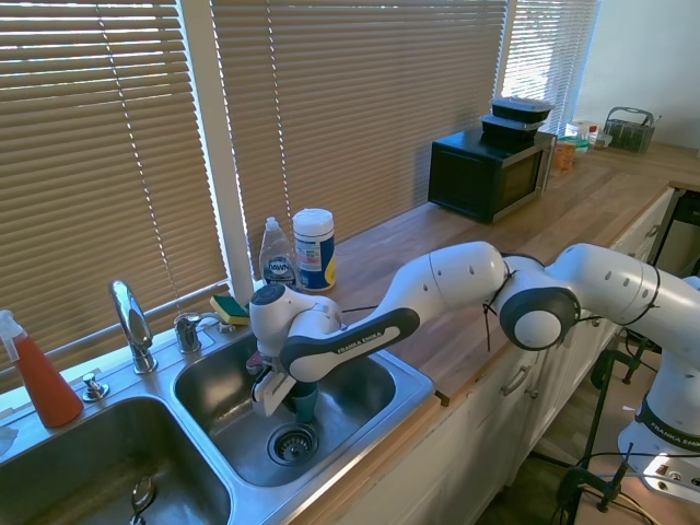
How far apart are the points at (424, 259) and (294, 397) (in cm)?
47.3
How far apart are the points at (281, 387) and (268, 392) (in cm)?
4.9
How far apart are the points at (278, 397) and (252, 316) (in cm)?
20.0
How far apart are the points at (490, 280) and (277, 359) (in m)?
0.442
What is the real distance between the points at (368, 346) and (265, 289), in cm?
23.7
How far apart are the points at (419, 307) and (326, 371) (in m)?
0.199
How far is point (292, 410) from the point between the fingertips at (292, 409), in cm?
1.6
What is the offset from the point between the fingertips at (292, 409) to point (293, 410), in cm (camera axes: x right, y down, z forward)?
0.5, -0.3, -1.6
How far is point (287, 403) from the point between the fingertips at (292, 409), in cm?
4.3
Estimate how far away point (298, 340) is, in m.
0.769
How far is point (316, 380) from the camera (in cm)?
78.9
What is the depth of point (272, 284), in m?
0.862
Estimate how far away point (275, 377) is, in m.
0.901
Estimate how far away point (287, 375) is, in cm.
94.4
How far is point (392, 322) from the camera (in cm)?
73.5
